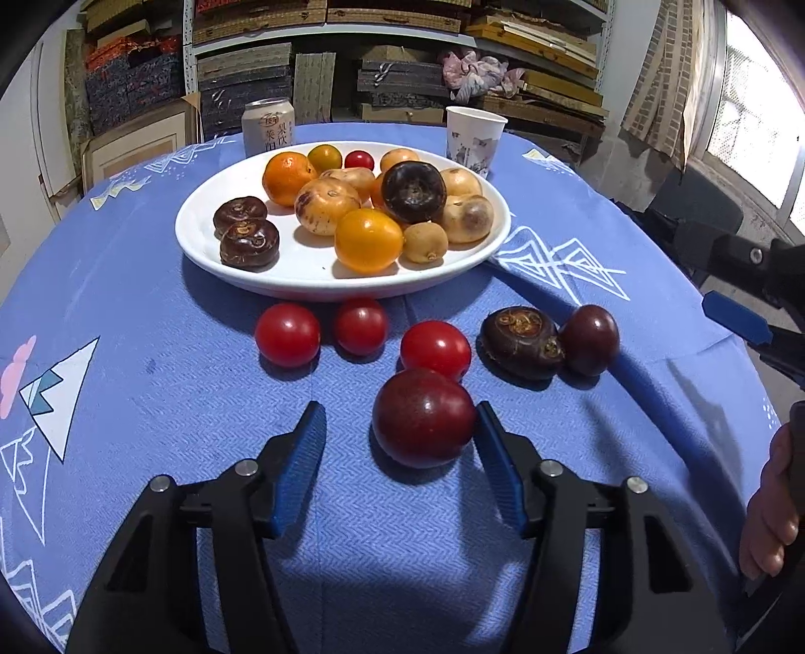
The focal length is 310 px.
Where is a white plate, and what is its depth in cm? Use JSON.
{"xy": [301, 281], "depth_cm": 13.0}
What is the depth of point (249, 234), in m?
0.163
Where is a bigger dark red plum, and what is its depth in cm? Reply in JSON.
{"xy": [424, 417], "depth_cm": 9.9}
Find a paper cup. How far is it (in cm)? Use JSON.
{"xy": [473, 138], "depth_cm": 29.0}
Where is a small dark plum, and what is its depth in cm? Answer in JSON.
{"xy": [590, 339], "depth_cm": 13.8}
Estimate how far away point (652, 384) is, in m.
0.137
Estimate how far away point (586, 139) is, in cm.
121.3
